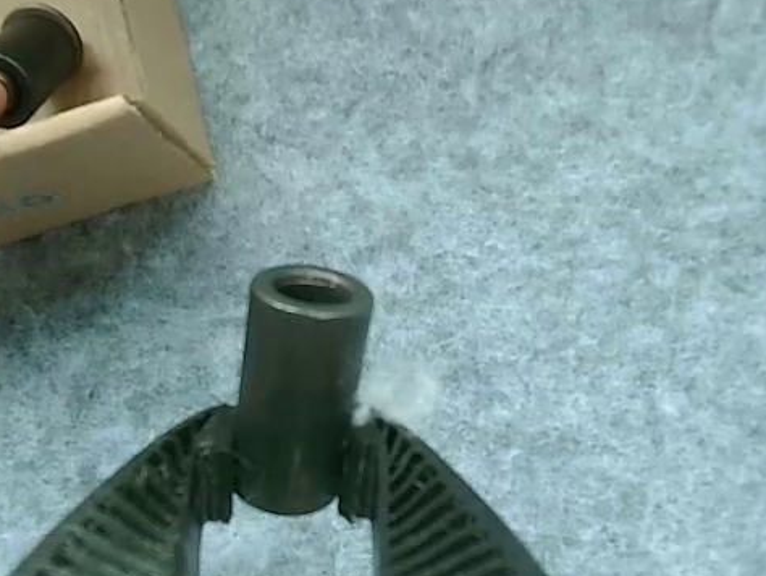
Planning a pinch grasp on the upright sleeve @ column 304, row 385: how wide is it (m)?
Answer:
0.019 metres
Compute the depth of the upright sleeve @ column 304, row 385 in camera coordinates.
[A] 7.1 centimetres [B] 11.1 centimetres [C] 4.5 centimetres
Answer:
B
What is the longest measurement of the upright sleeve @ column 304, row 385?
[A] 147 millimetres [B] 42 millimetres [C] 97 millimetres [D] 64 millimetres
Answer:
B
